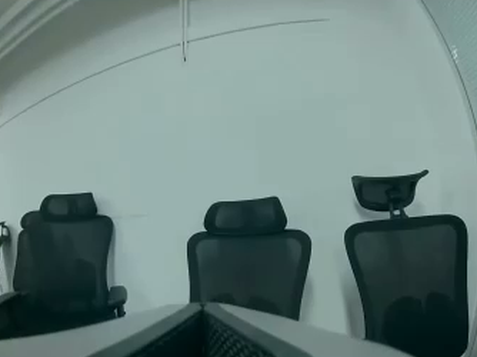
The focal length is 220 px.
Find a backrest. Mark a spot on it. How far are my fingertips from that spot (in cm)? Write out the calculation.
Where the fingertips would meet: at (195, 304), depth ≈ 10.7 cm
Backrest: at (246, 262), depth ≈ 83.5 cm
Forward = object depth - fingertip depth = 83.5 - 10.7 = 72.8 cm
Right of the fingertips ≈ 15.6 cm
Down from the fingertips ≈ 18.1 cm
Distance = sqrt(forward^2 + right^2 + down^2) = sqrt(72.8^2 + 15.6^2 + 18.1^2) = 76.6 cm
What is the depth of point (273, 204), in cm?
85.4
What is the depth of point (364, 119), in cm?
88.3
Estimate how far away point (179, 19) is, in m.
1.190
